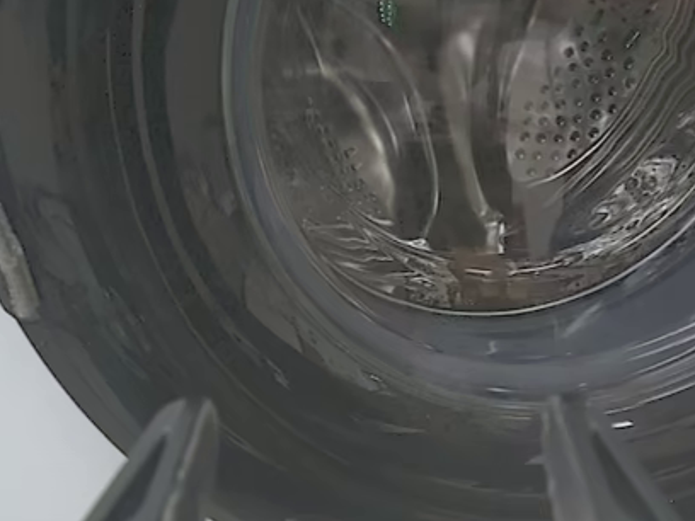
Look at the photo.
Q: What's the z-distance of the point at [690, 222] from the camera? No need to be exact. Use a full sentence.
A: In camera coordinates, the point at [690, 222] has a depth of 45 cm.
Q: Which of the two, the point at [60, 440] or the point at [79, 339], is further from the camera? Use a full sentence.
A: Of the point at [60, 440] and the point at [79, 339], the one farther from the camera is the point at [60, 440].
Q: I want to know how far the point at [58, 480] is from the camera. No need to be exact. Use a full sentence.
A: Relative to the camera, the point at [58, 480] sits at a depth of 41 cm.
Q: Camera-to-point at [511, 378] range? No need to be exact. Use a full sentence.
A: The z-distance from the camera to the point at [511, 378] is 42 cm.
Q: please estimate depth for the point at [109, 416]
No need to be exact. Use a full sentence.
A: The point at [109, 416] lies at roughly 36 cm from the camera.
Q: I need to know: is the point at [258, 293] over 30 cm from the camera? Reply YES or NO.
A: YES
